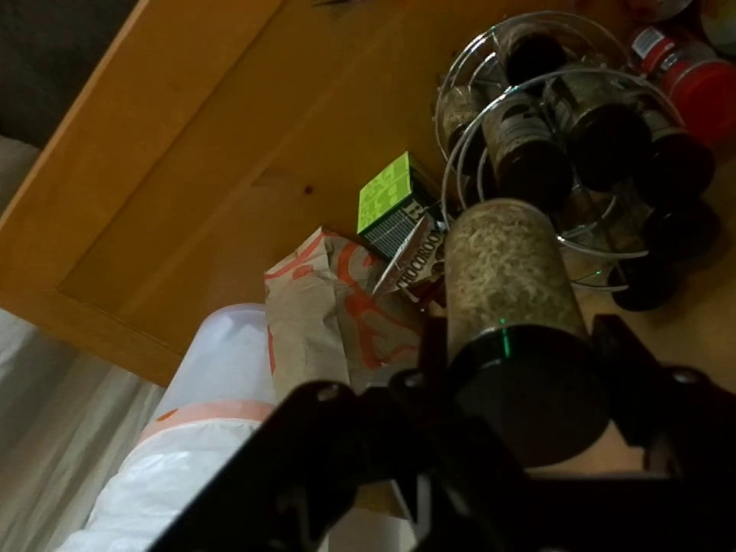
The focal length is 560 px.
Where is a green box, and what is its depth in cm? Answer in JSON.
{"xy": [397, 196], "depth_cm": 51.6}
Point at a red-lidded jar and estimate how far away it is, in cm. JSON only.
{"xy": [704, 83], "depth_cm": 40.7}
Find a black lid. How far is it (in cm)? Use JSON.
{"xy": [673, 177], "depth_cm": 33.0}
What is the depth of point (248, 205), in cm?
62.2
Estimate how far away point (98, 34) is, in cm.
140.6
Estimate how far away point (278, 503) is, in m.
0.088
